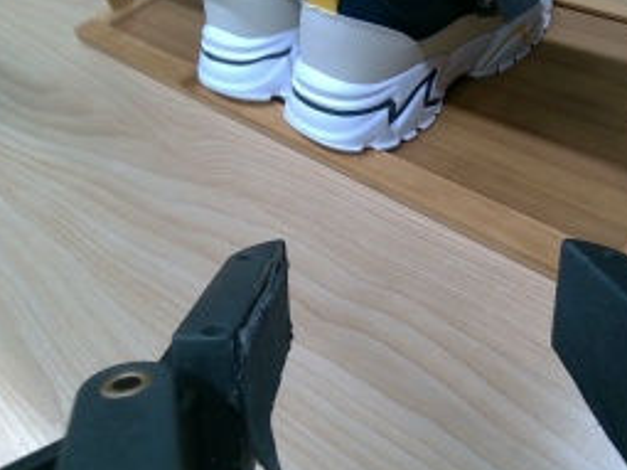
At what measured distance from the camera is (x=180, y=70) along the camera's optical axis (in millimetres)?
398

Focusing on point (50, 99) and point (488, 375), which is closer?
point (488, 375)

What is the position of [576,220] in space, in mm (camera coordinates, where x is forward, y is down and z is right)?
(248, -7, 129)

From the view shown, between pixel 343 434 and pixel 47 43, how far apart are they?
431 mm

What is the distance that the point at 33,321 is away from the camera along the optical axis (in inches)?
11.35

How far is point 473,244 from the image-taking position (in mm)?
257

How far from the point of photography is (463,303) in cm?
23.9

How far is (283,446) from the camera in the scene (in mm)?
217

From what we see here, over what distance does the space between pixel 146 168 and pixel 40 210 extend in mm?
66

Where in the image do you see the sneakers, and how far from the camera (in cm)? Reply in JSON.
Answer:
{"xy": [362, 45], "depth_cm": 27.1}

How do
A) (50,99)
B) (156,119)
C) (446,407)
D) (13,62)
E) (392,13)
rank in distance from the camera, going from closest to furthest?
1. (446,407)
2. (392,13)
3. (156,119)
4. (50,99)
5. (13,62)

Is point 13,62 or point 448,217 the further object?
point 13,62

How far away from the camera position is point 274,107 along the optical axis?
0.345m

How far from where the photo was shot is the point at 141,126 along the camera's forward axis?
0.378m

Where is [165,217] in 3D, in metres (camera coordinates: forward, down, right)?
(0.316, -0.010, -0.082)

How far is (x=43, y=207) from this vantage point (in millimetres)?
344

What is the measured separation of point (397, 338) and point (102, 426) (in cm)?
18.6

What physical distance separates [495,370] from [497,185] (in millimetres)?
103
